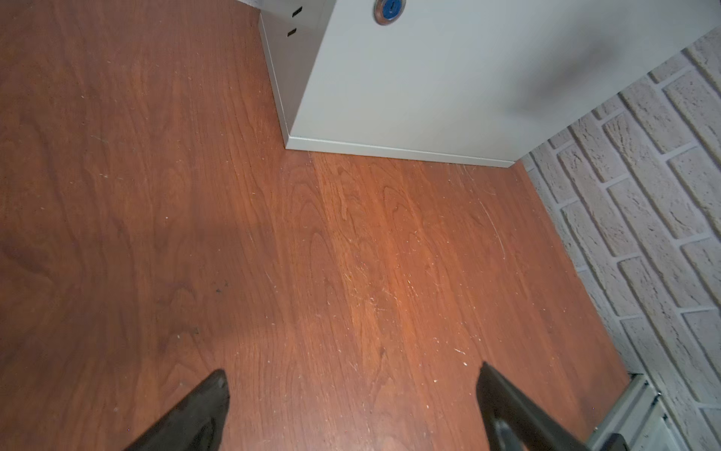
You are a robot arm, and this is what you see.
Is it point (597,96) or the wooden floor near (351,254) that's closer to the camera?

wooden floor near (351,254)

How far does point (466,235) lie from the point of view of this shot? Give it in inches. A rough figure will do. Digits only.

17

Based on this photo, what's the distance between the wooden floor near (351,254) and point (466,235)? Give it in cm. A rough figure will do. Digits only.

23

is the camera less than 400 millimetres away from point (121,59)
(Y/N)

Y

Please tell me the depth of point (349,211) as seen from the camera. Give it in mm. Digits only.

332

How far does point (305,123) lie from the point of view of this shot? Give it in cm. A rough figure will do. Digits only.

29

